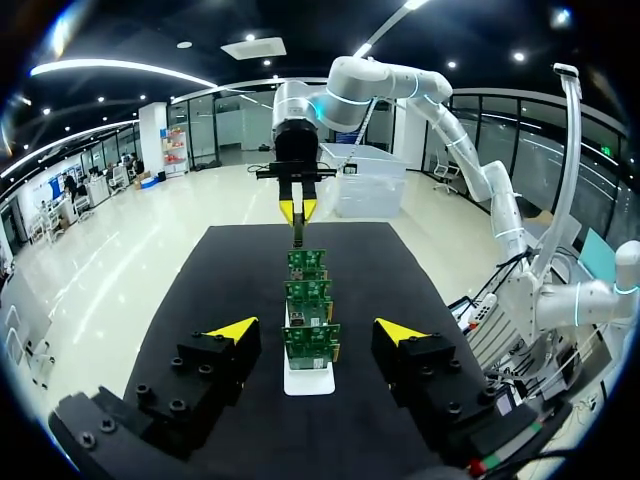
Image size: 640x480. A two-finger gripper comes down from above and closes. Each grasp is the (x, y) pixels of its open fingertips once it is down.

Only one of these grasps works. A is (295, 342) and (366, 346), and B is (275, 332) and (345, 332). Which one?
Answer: B

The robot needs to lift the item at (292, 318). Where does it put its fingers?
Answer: [[273, 339], [346, 331]]

